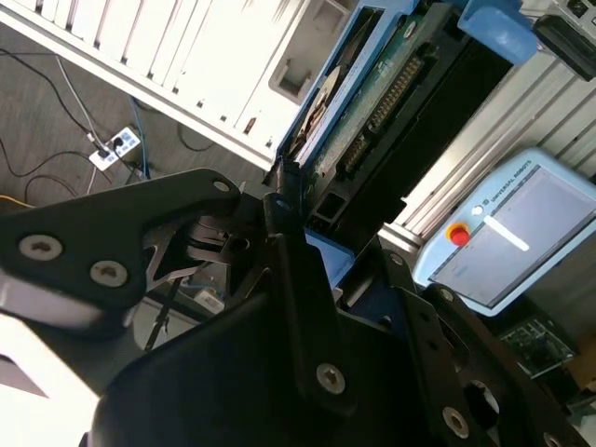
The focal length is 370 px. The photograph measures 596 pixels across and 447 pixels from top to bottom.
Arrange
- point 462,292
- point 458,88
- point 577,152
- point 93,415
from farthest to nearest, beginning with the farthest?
point 462,292 → point 577,152 → point 458,88 → point 93,415

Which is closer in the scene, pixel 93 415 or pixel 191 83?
pixel 93 415

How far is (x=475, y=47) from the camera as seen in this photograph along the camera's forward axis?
100mm

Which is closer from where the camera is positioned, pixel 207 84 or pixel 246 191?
pixel 246 191

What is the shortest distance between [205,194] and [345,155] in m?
0.049

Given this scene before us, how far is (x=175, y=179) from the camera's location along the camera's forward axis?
10.2cm

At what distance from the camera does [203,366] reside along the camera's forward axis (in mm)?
64

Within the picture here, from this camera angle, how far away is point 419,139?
11.3 cm

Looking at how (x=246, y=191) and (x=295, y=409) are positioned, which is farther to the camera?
(x=246, y=191)

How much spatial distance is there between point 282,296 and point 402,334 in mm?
33

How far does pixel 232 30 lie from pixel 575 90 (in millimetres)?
500

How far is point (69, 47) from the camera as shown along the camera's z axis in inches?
20.39

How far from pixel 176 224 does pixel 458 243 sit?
596mm

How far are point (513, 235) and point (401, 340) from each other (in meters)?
0.638

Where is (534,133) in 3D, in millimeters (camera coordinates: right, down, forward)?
(368, -137, 566)

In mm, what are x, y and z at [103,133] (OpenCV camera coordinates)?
(-765, -351, 1459)

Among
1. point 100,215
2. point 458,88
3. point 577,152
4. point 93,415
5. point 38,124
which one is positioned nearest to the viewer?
point 93,415

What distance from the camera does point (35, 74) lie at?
4.425 feet

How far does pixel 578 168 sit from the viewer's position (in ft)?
1.948

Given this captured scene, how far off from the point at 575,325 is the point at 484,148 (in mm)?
1905

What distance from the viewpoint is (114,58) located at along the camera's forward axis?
20.69 inches

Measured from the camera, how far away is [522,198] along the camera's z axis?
589mm

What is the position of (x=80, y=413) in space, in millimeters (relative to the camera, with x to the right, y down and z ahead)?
(-36, 32, 61)
